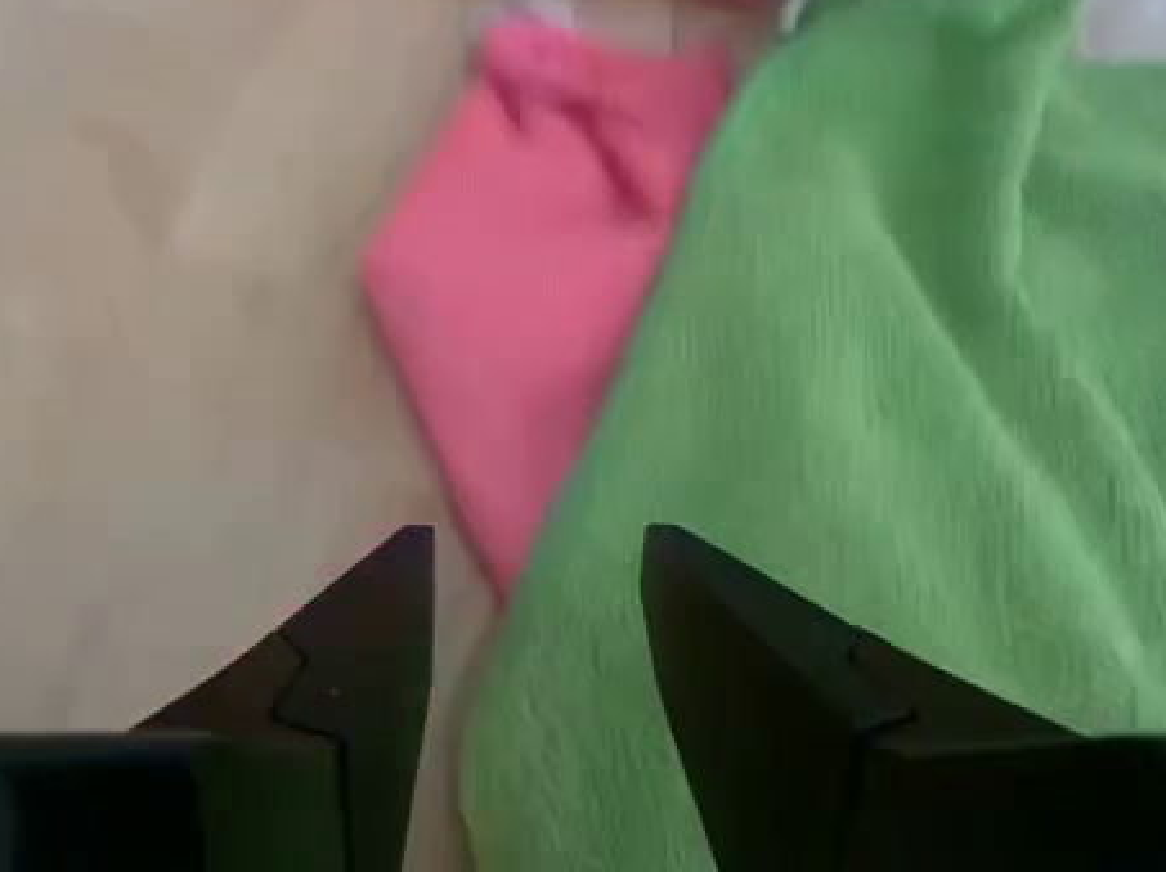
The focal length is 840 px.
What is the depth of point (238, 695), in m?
0.063
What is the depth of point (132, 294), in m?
0.144
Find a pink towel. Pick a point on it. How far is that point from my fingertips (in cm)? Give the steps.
Where the fingertips would meet: at (552, 557), depth ≈ 10.9 cm
Pink towel: at (516, 253), depth ≈ 15.8 cm
Forward = object depth − fingertip depth = 15.8 − 10.9 = 4.9 cm
Right of the fingertips ≈ -0.2 cm
Down from the fingertips ≈ -4.9 cm
Distance = √(forward² + right² + down²) = √(4.9² + (-0.2)² + (-4.9)²) = 6.9 cm
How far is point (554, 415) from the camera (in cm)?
14.4
